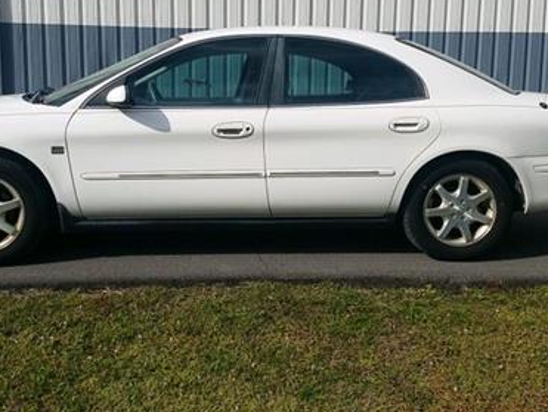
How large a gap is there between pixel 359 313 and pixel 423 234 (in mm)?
1165

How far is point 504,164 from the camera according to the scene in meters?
5.83

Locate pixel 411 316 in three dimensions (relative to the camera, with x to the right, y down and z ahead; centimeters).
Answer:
(72, 58, 479)

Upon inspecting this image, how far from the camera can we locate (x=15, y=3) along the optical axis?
565 inches

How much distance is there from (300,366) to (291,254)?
71.9 inches

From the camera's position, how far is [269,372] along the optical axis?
412 cm

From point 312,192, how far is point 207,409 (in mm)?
2194

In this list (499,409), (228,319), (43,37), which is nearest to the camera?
(499,409)

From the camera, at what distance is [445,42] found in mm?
14910

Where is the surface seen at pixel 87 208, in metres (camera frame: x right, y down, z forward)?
(-1.16, 0.02, 5.60)

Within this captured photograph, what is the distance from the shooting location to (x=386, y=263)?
18.9ft

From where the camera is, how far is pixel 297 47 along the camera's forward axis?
228 inches

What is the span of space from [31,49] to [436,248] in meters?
10.4

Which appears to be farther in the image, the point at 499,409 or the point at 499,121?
the point at 499,121

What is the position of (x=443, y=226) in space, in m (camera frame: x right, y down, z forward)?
(1.08, 0.13, 5.80)

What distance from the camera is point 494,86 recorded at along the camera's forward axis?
597 centimetres

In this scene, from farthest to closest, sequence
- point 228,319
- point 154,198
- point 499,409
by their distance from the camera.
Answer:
point 154,198, point 228,319, point 499,409

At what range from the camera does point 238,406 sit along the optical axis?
12.5ft

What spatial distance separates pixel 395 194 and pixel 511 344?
1549 mm

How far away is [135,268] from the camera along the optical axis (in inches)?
219

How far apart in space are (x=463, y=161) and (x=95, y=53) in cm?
997

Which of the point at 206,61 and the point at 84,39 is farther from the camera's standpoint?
the point at 84,39

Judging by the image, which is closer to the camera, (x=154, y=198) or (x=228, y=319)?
(x=228, y=319)
